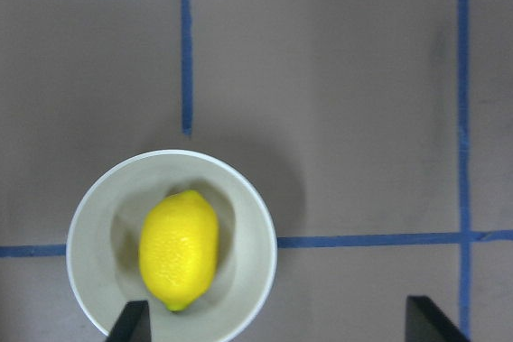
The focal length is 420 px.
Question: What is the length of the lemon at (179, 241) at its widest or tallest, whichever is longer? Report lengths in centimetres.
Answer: approx. 9.3 centimetres

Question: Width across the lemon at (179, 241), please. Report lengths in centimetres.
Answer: approx. 5.9 centimetres

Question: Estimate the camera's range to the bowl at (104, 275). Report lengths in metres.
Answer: approx. 0.327 metres

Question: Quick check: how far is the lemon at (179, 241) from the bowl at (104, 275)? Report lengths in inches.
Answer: approx. 2.8 inches

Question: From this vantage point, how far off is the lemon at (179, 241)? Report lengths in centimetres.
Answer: approx. 31.2 centimetres

